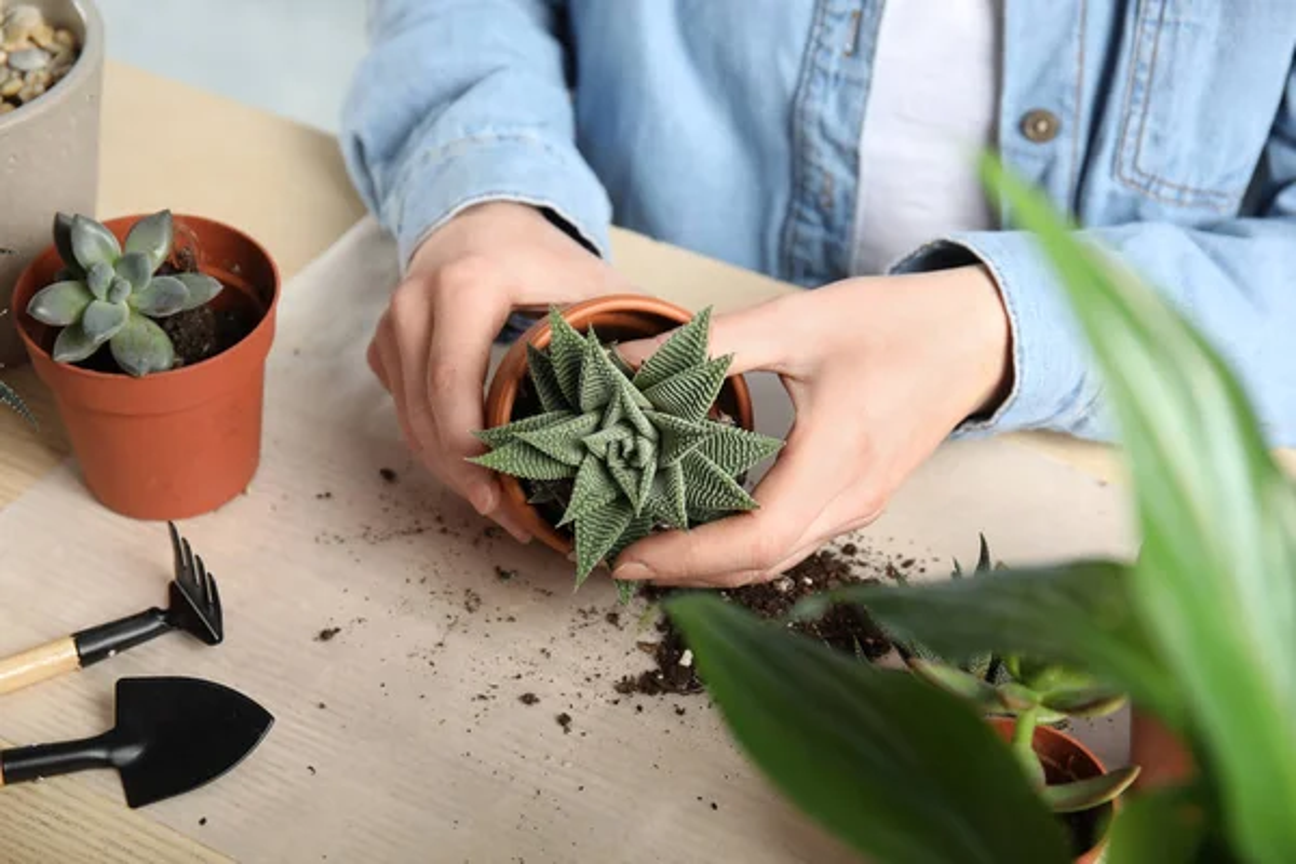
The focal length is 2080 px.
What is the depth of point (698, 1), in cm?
92.4
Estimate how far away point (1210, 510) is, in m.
0.438
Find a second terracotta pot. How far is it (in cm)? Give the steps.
Position in the image: (173, 407)
Edges: (128, 515), (219, 223)
Size in the image = √((219 - 128)² + (515 - 223)²) = 306 px
Real size ≈ 11.3 cm
Depth = focal length · real size / size in the image = 2080 · 11.3 / 306 = 76.8 cm
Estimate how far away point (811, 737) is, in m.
0.477
